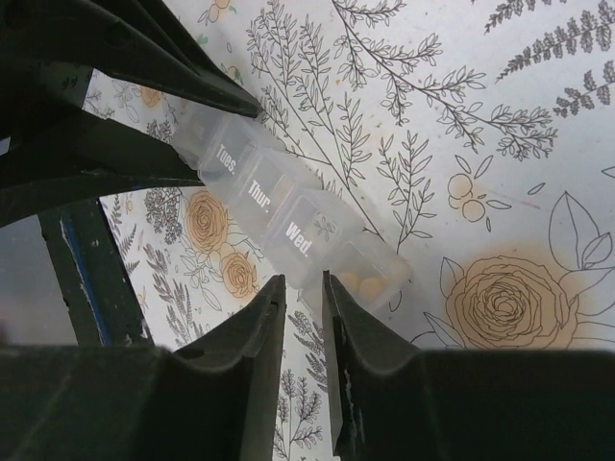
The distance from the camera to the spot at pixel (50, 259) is 40 centimetres.
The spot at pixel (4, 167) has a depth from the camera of 14 centimetres.
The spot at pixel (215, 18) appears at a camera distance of 21 centimetres.
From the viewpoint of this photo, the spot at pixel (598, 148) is 12 centimetres away.
